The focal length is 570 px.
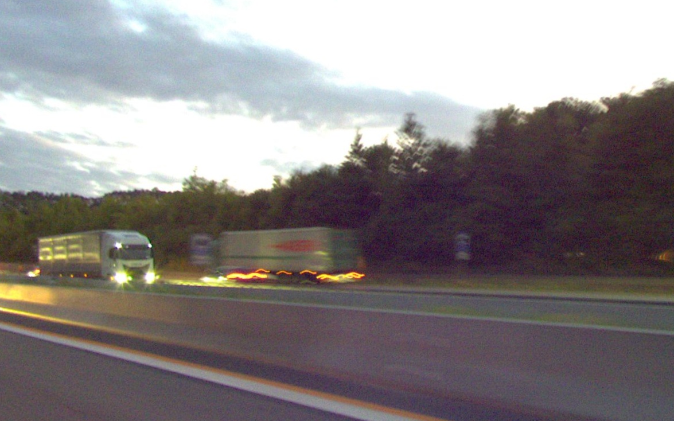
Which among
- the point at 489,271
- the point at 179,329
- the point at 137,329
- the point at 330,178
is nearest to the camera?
the point at 179,329

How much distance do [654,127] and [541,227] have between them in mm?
9325

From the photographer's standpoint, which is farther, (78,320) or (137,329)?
(78,320)

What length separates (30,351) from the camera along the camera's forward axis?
10.1 metres

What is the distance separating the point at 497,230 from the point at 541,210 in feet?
13.3

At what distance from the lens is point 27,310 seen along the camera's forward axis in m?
16.7

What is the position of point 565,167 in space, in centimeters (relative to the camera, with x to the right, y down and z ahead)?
(1707, -315, 4140)

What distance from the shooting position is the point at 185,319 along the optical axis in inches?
399

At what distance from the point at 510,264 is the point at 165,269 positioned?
4763cm

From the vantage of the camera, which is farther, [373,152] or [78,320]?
[373,152]

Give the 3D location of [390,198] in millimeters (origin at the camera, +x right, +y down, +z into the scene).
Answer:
(4545, -954, 47929)

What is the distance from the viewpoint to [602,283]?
27.9 m

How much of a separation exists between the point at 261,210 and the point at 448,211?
23757 millimetres

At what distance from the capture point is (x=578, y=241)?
34.7 metres

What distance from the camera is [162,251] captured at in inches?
2968

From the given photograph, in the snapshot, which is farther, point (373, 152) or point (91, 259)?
point (373, 152)

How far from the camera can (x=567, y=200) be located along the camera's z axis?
3909 cm

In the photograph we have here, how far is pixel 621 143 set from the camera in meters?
34.8

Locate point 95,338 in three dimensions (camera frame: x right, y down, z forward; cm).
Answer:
(-463, 242, 1160)

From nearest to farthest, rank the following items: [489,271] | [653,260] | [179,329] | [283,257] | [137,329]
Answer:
[179,329] < [137,329] < [653,260] < [489,271] < [283,257]

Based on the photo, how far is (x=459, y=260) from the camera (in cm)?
4103

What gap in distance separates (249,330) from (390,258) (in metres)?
39.8

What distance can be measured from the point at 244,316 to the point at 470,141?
118 ft
